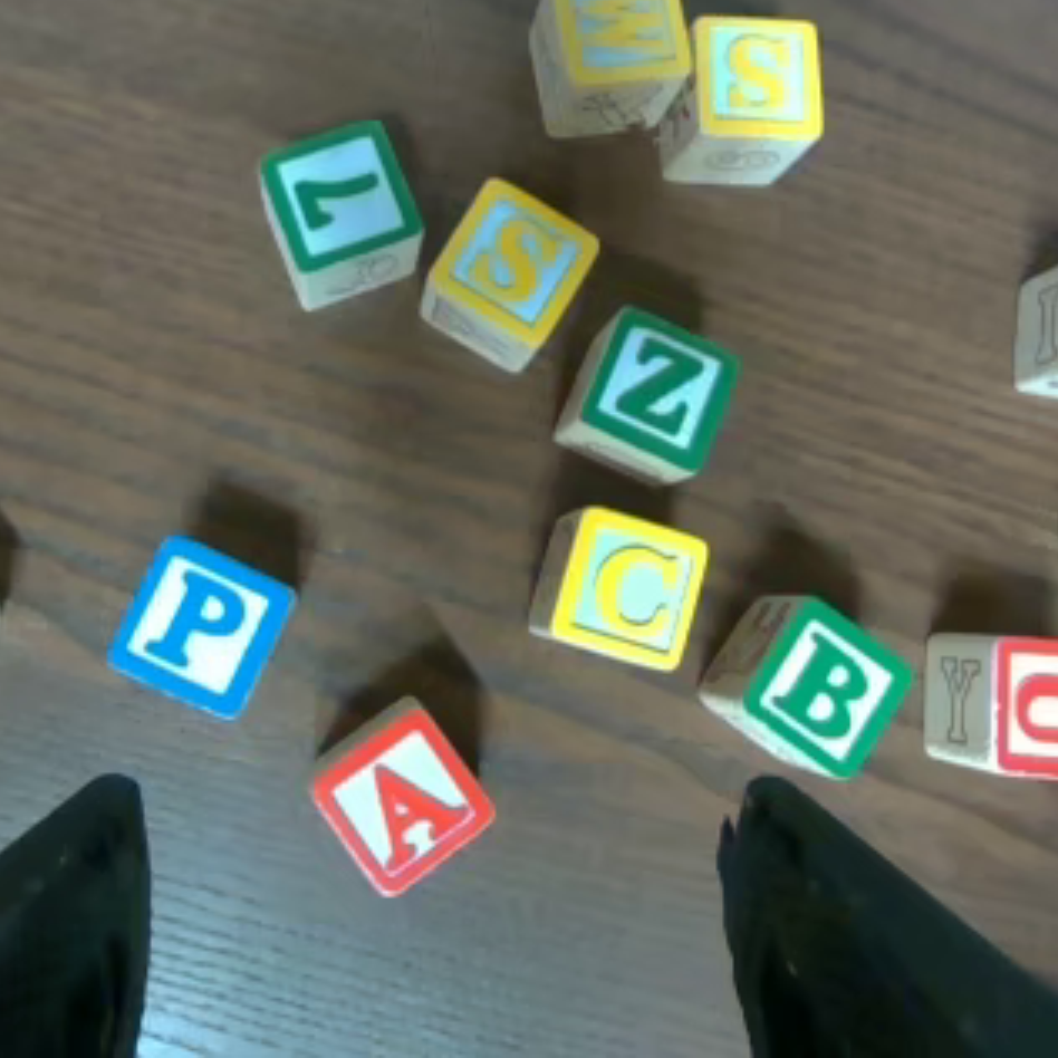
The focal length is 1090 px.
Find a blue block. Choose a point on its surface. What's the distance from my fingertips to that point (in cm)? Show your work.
Where the fingertips would meet: at (418, 842), depth ≈ 9.5 cm
Blue block: at (195, 641), depth ≈ 22.8 cm
Ahead = object depth - fingertip depth = 22.8 - 9.5 = 13.3 cm
Right of the fingertips ≈ -4.8 cm
Down from the fingertips ≈ 0.5 cm
Straight-line distance = √(ahead² + right² + down²) = √(13.3² + (-4.8)² + 0.5²) = 14.1 cm
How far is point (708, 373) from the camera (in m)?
0.245
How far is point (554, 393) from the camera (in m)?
0.273
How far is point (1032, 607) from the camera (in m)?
0.276
